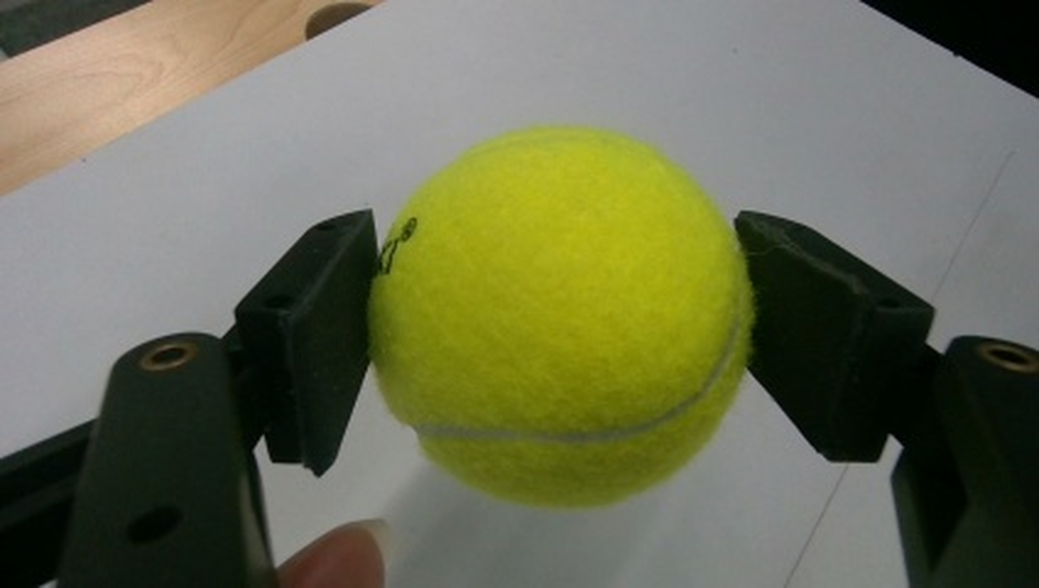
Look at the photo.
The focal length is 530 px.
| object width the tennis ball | 7.0 centimetres |
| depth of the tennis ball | 8.1 centimetres |
